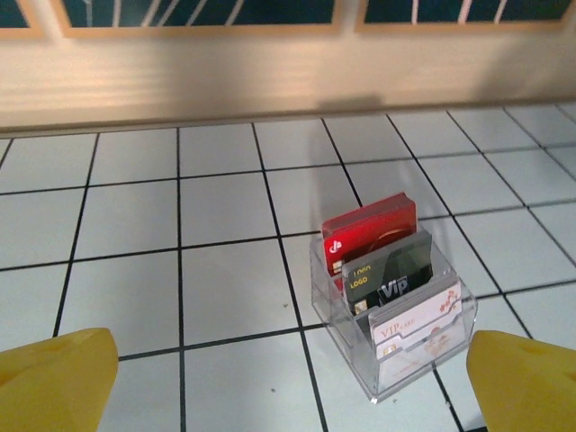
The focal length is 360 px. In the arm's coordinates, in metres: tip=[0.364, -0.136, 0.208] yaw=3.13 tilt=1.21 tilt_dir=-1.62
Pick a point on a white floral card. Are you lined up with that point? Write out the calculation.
White floral card: pixel (418, 319)
Spot straight below the gripper: below the picture
Error right in the picture ≈ 0.113 m
Error up in the picture ≈ 0.088 m
Picture right, in the arm's axes = (cos(yaw), sin(yaw)) = (cos(3.13), sin(3.13)) = (-1.000, 0.012)
Picture up, in the arm's axes = (-sin(yaw), cos(yaw)) = (-0.012, -1.000)
Move = error right * picture right + error up * picture up = 0.113 * (-1.000, 0.012) + 0.088 * (-0.012, -1.000) = (-0.114, -0.087) m
Target = tip + move = (0.364, -0.136) + (-0.114, -0.087) = (0.250, -0.223) m
Length of the move = sqrt((-0.114)^2 + (-0.087)^2) = 0.143 m
Lined up (within 0.02 m)? 0.143 >= 0.02, so no
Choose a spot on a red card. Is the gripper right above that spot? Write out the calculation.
Red card: pixel (371, 225)
Spot straight below the gripper: below the picture
Error right in the picture ≈ 0.075 m
Error up in the picture ≈ 0.150 m
Picture right, in the arm's axes = (cos(yaw), sin(yaw)) = (cos(3.13), sin(3.13)) = (-1.000, 0.012)
Picture up, in the arm's axes = (-sin(yaw), cos(yaw)) = (-0.012, -1.000)
Move = error right * picture right + error up * picture up = 0.075 * (-1.000, 0.012) + 0.150 * (-0.012, -1.000) = (-0.077, -0.149) m
Target = tip + move = (0.364, -0.136) + (-0.077, -0.149) = (0.287, -0.285) m
Length of the move = sqrt((-0.077)^2 + (-0.149)^2) = 0.168 m
Lined up (within 0.02 m)? 0.168 >= 0.02, so no
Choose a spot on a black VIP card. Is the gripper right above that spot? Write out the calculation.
Black VIP card: pixel (389, 274)
Spot straight below the gripper: below the picture
Error right in the picture ≈ 0.092 m
Error up in the picture ≈ 0.120 m
Picture right, in the arm's axes = (cos(yaw), sin(yaw)) = (cos(3.13), sin(3.13)) = (-1.000, 0.012)
Picture up, in the arm's axes = (-sin(yaw), cos(yaw)) = (-0.012, -1.000)
Move = error right * picture right + error up * picture up = 0.092 * (-1.000, 0.012) + 0.120 * (-0.012, -1.000) = (-0.093, -0.119) m
Target = tip + move = (0.364, -0.136) + (-0.093, -0.119) = (0.271, -0.255) m
Length of the move = sqrt((-0.093)^2 + (-0.119)^2) = 0.151 m
Lined up (within 0.02 m)? 0.151 >= 0.02, so no
